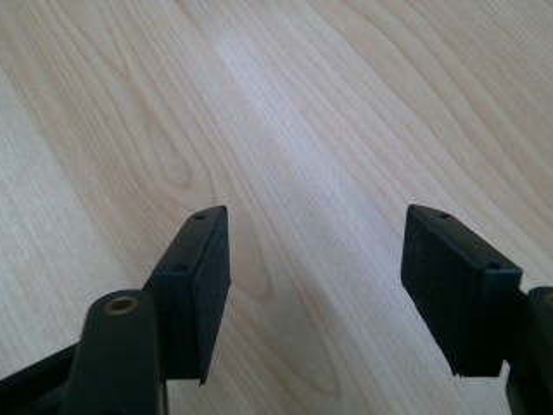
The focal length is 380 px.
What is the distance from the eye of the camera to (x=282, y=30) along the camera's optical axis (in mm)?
174

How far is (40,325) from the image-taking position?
12.3cm

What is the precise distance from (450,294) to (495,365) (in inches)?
0.59

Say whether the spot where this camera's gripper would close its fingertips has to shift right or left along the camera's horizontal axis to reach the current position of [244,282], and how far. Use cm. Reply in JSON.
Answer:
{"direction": "left", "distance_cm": 2.3}

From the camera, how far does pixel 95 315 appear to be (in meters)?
0.06

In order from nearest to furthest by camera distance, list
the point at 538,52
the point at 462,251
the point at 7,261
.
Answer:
the point at 462,251 < the point at 7,261 < the point at 538,52

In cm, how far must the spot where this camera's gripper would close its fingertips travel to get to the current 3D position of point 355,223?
4.2

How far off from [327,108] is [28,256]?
12.7 cm

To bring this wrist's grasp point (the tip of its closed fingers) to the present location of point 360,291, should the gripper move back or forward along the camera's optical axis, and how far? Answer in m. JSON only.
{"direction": "forward", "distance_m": 0.029}

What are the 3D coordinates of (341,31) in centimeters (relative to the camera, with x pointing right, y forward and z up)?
(3.1, 17.8, 8.4)

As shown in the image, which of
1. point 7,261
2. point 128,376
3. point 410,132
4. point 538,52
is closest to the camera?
point 128,376

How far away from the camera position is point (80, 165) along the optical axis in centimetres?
14.1

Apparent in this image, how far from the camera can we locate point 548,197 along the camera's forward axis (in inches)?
6.50

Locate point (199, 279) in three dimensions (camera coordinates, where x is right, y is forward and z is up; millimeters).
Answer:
(-14, 71, -13)

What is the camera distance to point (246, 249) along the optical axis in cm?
14.0

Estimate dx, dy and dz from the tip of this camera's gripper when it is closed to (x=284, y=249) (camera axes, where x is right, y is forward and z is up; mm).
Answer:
(-8, 29, -9)

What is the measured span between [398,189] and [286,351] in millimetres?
79

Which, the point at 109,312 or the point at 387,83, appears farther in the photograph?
the point at 387,83

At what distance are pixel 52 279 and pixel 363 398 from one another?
114mm

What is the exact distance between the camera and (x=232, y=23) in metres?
0.17

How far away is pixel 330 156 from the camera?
15.6 centimetres

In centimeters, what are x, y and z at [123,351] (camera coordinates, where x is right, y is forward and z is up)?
(-2.2, 5.5, -2.1)

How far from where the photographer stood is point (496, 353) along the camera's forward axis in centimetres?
7.1

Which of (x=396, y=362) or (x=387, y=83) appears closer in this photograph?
(x=396, y=362)

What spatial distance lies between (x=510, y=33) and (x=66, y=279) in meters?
0.24

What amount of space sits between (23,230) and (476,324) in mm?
140

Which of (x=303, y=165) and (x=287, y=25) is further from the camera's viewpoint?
(x=287, y=25)
